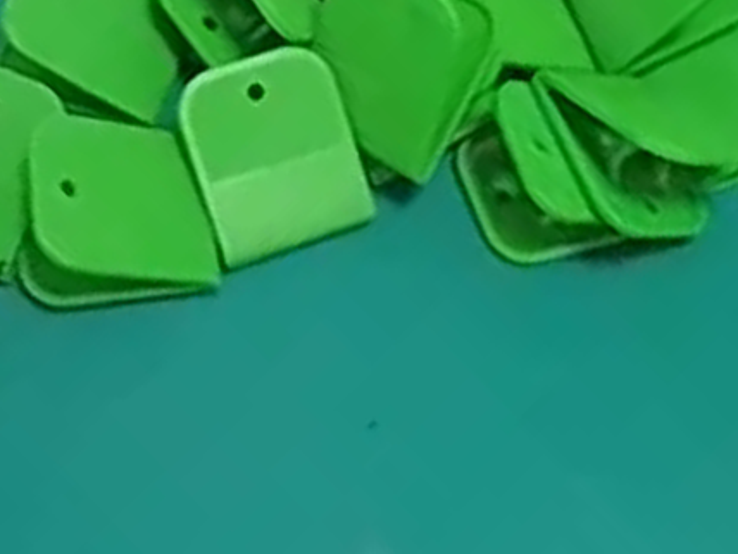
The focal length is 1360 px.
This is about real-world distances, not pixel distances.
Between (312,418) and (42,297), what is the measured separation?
8.6 cm

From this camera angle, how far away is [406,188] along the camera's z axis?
408mm

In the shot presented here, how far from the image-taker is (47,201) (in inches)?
14.27

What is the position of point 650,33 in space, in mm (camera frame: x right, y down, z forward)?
(84, -73, 413)

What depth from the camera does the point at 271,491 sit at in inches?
15.73

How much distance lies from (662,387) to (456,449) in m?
0.063

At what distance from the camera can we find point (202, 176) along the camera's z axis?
0.385m

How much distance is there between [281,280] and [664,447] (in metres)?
0.121

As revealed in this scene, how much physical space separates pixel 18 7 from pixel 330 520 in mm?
176

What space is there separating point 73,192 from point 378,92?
0.091 metres

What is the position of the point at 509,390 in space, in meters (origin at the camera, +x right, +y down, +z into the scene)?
(0.041, 0.033, 0.404)

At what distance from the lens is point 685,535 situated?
0.394 m

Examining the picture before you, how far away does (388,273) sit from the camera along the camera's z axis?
402mm

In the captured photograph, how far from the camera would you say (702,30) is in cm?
42.2

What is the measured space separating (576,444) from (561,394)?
0.049 feet

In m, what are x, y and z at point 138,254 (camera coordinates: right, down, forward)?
(-0.064, -0.006, 0.375)

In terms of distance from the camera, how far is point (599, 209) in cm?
39.0

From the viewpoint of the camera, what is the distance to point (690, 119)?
15.92 inches
